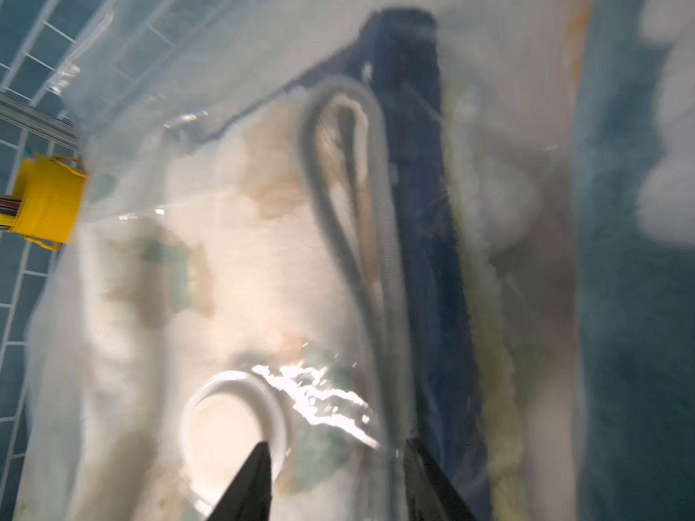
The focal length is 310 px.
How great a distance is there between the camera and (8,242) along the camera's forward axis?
0.534 meters

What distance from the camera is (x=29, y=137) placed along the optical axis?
1.894ft

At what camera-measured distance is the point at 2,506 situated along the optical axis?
48.7 centimetres

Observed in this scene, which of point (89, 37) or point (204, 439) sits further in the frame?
point (89, 37)

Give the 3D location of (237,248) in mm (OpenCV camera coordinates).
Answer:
(-49, -5, 134)

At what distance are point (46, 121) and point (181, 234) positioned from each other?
27.93 inches

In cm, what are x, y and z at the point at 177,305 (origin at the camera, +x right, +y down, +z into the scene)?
(-8.7, 2.2, 15.1)

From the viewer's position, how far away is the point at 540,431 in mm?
146

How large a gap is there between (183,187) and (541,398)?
0.650 ft

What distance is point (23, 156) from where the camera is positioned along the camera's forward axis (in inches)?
22.29

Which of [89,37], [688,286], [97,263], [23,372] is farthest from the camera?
[23,372]

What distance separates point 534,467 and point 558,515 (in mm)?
18

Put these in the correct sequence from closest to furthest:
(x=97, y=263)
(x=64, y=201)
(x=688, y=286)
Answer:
(x=688, y=286)
(x=97, y=263)
(x=64, y=201)

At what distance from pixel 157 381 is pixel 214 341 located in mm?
42

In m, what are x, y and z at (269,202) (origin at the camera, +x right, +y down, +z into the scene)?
(-0.033, -0.022, 0.129)

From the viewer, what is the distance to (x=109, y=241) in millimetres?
155

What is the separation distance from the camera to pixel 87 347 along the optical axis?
5.68 inches

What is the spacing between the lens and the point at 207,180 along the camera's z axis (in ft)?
0.476

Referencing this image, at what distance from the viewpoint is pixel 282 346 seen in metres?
0.127

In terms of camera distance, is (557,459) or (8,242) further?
(8,242)

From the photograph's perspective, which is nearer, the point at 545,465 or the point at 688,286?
the point at 688,286

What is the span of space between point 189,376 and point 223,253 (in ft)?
0.193

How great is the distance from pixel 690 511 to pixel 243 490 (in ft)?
0.349
